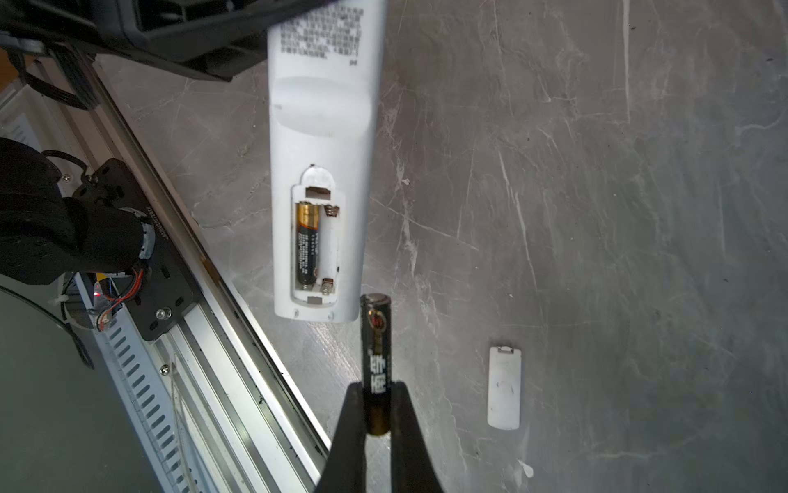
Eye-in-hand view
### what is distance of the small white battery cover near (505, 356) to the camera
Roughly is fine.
9 in

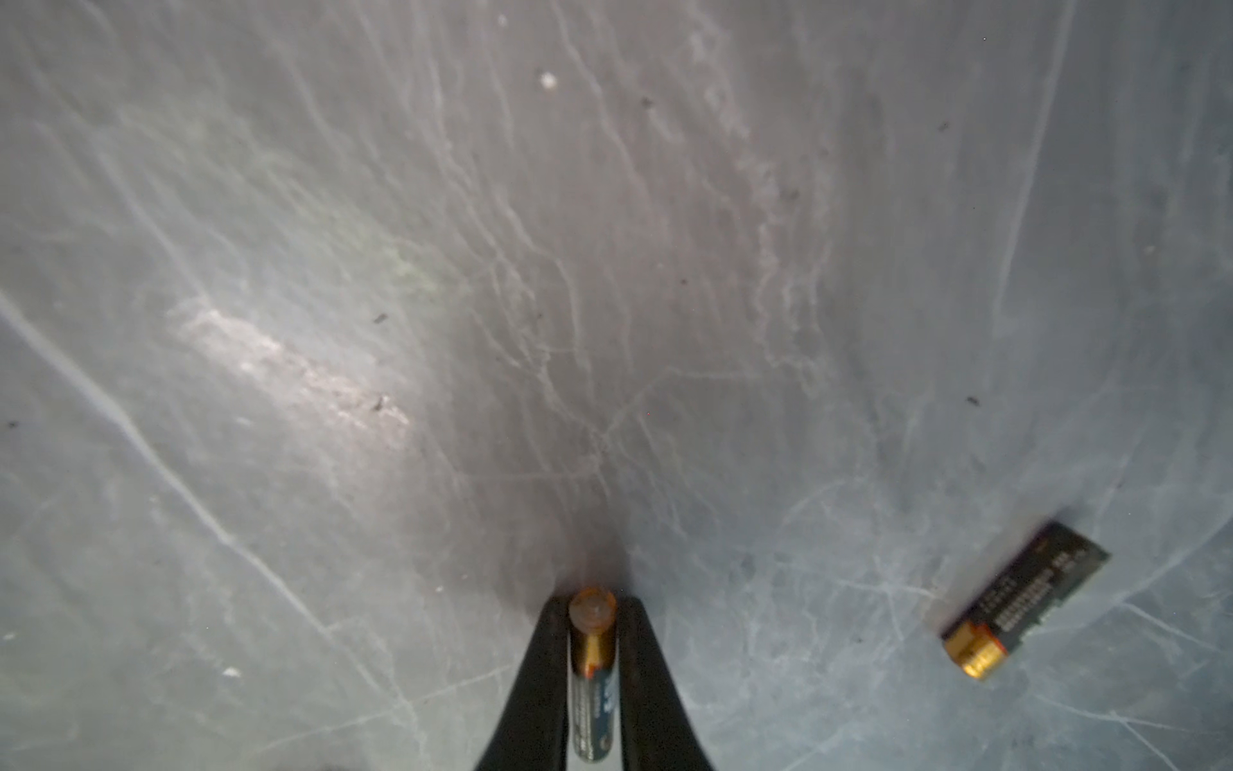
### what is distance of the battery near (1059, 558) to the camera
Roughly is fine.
4 in

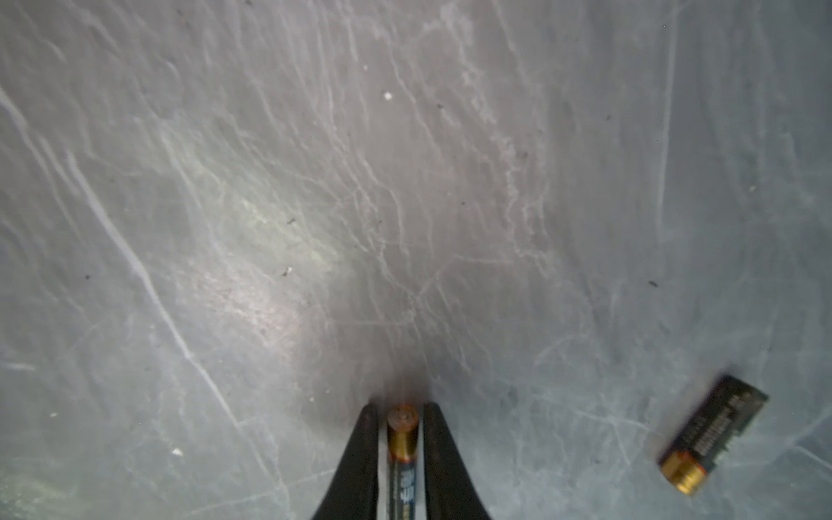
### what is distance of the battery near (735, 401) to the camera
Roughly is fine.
4 in

